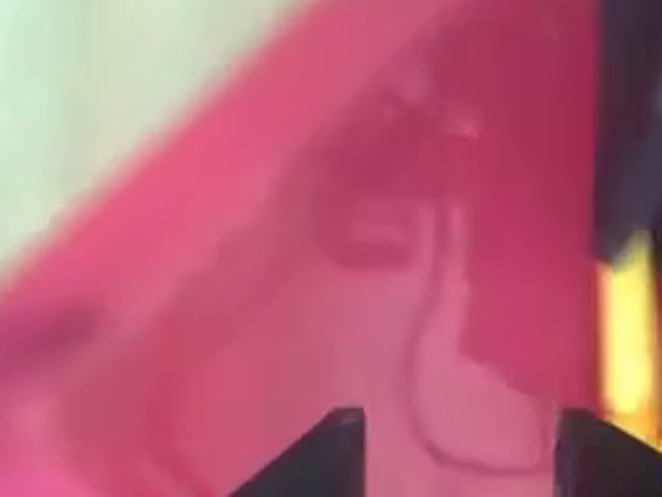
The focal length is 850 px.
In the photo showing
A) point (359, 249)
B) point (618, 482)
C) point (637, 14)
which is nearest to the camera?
point (618, 482)

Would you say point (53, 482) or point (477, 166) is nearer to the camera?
point (53, 482)

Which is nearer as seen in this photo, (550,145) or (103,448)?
(103,448)

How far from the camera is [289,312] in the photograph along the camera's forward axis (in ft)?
0.683

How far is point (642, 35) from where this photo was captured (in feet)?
0.586

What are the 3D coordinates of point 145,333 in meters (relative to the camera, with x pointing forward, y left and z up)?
(0.201, 0.044, -0.020)

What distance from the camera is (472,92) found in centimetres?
23.2

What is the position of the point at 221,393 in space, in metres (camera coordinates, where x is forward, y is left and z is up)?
(0.198, 0.026, -0.034)

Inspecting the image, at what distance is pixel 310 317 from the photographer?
208mm

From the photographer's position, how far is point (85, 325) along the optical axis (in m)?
0.199

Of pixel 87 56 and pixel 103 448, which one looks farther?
pixel 87 56

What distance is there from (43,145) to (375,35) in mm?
93

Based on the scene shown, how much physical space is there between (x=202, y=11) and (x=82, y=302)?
0.294 ft

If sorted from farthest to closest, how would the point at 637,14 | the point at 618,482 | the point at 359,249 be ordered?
the point at 359,249, the point at 637,14, the point at 618,482

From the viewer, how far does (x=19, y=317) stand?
19.9cm

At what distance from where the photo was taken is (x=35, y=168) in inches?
8.58

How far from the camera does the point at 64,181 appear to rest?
217 mm

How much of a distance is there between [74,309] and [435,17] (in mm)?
126

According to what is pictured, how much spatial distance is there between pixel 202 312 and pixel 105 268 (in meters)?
0.026

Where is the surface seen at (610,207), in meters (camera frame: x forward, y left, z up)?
(0.195, -0.065, 0.009)

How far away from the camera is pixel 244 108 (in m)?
0.227

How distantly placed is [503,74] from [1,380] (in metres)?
0.150

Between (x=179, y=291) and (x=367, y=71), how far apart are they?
7.9 cm
